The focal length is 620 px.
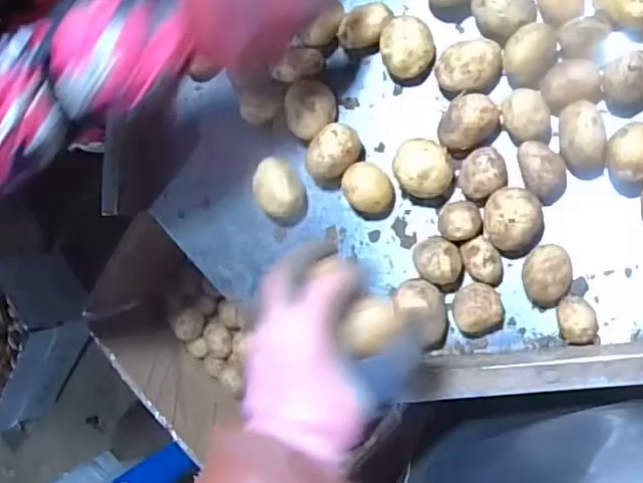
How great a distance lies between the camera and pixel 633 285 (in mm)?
467

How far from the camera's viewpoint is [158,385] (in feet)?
2.726

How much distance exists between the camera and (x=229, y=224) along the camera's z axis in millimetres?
632

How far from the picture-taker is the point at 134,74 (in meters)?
0.413

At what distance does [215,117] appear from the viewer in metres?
0.634

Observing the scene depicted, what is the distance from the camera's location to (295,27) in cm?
45.8

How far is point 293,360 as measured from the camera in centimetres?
37.7

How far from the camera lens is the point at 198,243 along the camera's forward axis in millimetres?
649

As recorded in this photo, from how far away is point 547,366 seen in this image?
0.452 meters
